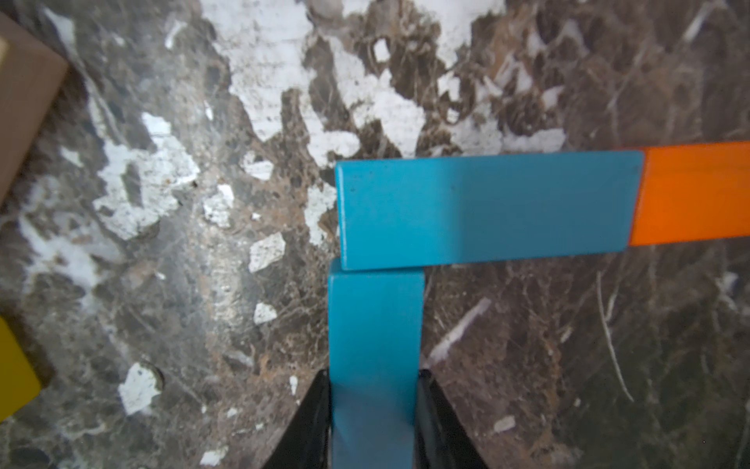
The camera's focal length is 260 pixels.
**Horizontal and vertical move so the jaws point at the teal block near (373, 300)? Answer in a sentence.**
Lining up the fingers on the teal block near (373, 300) means moving them 0.0 inches left and 1.5 inches up.

